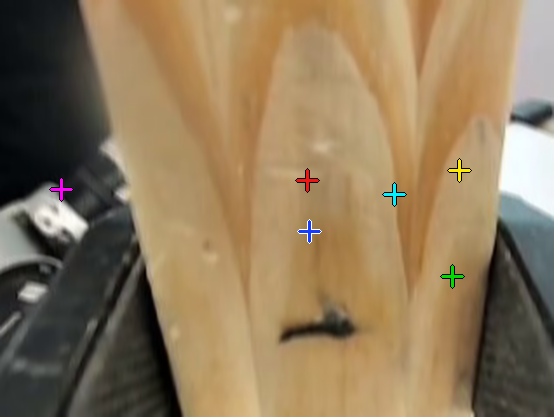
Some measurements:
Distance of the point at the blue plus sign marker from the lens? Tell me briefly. I'd estimate 6.1 cm.
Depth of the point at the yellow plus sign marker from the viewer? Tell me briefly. Depth: 5.9 cm.
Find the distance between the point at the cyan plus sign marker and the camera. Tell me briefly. The point at the cyan plus sign marker sits about 5.9 cm away.
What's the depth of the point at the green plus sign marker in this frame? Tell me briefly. The camera is 6.6 cm from the point at the green plus sign marker.
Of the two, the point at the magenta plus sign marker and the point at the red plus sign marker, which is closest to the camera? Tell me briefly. The point at the red plus sign marker, it seems.
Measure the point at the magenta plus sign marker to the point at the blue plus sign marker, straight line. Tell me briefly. Roughly 38.7 cm.
